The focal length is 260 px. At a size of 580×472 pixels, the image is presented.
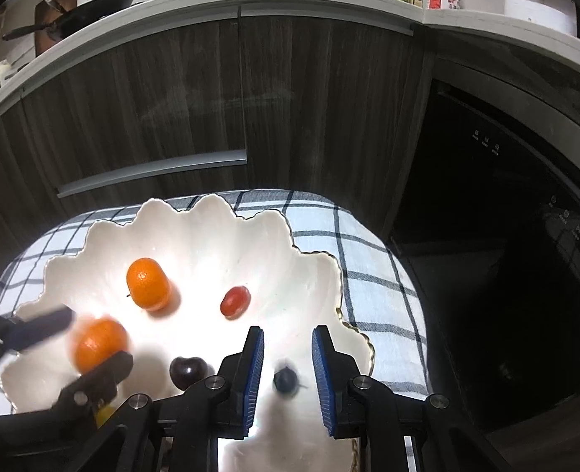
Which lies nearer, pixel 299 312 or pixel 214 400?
pixel 214 400

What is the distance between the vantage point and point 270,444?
0.404 feet

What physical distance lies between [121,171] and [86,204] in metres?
0.176

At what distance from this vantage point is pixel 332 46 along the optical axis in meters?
0.418

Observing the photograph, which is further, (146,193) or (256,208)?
(146,193)

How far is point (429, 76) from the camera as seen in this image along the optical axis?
43.2cm

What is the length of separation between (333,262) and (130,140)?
57.8 cm

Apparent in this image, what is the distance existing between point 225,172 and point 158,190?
0.185 m

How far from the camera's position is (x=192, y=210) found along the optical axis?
8.80 inches

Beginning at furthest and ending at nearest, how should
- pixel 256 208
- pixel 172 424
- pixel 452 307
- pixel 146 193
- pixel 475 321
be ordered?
pixel 146 193
pixel 452 307
pixel 475 321
pixel 256 208
pixel 172 424

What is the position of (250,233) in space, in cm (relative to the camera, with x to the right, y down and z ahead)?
(-3.2, -0.2, 21.0)

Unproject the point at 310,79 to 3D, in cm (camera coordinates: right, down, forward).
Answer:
(4.2, -32.9, 46.9)

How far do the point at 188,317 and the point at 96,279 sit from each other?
0.106 metres

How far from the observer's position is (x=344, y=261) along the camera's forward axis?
0.252 m

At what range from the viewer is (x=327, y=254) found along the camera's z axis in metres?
0.165

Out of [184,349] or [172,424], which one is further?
[184,349]

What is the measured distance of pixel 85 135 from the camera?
17.68 inches

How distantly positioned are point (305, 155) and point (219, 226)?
16.95 inches

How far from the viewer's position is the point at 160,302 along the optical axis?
189mm

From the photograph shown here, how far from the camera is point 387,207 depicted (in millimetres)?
727

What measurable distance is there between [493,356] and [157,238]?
1.778 ft

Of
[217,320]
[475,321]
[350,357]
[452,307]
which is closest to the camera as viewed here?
[350,357]

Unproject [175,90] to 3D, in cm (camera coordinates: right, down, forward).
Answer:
(-23.7, -31.3, 44.4)
